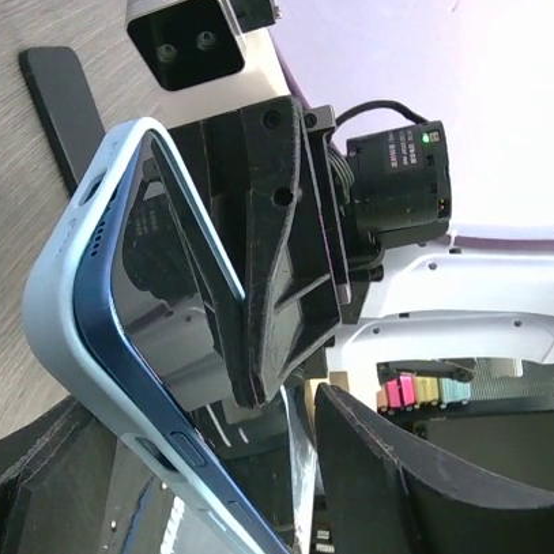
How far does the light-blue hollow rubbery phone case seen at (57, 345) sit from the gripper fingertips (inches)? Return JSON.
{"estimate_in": 2.5}
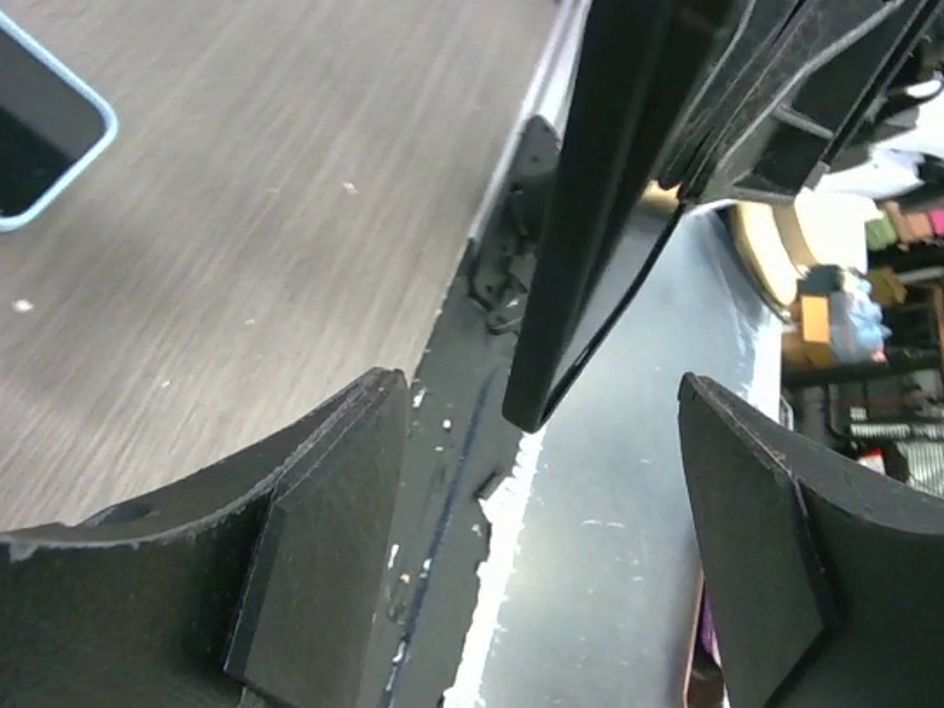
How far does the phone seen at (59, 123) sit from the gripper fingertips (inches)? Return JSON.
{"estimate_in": 10.3}
